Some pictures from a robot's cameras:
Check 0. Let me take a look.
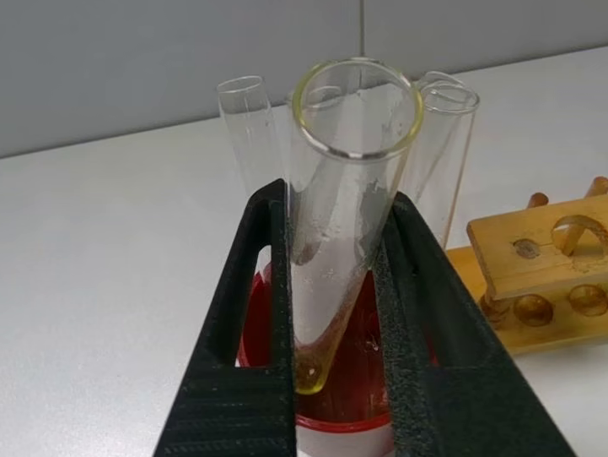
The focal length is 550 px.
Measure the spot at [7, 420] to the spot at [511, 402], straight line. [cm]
30.5 cm
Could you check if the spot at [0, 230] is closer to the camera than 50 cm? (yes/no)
yes
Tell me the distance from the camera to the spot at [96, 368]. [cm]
30.8 cm
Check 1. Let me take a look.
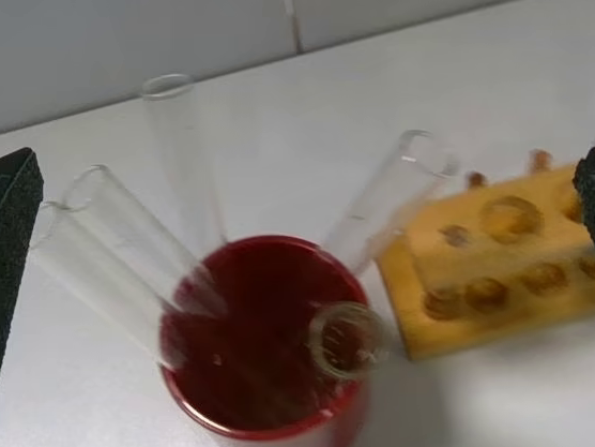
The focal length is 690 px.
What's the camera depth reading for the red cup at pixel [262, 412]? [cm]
30.2 cm
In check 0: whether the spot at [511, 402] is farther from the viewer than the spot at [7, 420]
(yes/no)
no
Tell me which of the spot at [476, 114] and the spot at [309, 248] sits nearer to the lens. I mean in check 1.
the spot at [309, 248]
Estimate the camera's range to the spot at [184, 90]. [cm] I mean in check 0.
38.7 cm
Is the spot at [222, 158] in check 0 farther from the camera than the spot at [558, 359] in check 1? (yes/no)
yes
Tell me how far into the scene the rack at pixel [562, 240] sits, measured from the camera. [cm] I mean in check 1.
26.9 cm
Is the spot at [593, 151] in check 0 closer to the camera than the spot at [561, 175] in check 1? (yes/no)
no
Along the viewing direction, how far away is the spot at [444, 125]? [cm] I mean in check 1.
41.0 cm
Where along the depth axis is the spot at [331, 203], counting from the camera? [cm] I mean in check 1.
39.2 cm
